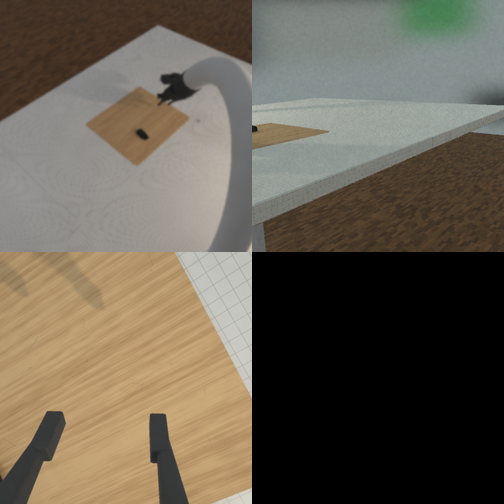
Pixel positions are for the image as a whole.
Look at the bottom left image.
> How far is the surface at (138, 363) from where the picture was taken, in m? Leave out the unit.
0.136
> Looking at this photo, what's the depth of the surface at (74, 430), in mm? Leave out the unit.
152
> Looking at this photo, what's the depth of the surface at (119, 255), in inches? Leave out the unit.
5.1
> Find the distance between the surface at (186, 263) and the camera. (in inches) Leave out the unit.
4.9
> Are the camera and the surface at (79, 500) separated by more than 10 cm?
yes
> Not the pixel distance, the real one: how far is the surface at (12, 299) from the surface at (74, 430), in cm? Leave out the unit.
10.0
